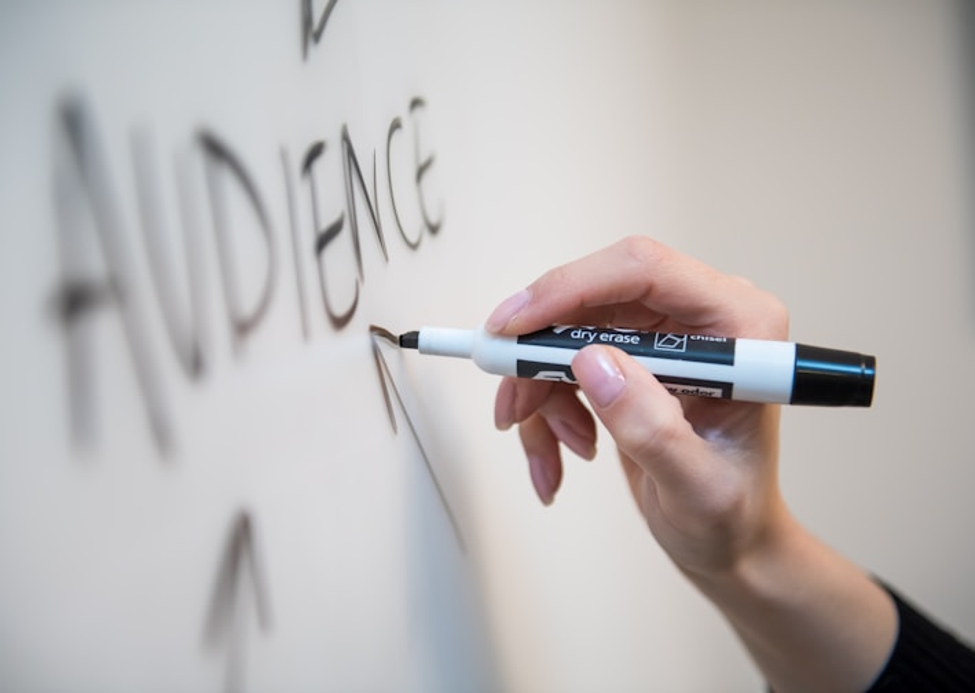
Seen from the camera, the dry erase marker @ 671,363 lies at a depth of 17.5 cm.
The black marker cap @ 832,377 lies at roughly 17.1 cm from the camera.
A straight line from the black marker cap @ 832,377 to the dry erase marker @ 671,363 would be 4.0 cm long.
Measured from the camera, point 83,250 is 10.8 cm away.
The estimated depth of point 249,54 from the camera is 14.0 cm.
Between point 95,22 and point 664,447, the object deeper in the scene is point 664,447.
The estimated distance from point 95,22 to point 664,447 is 14.8 cm.
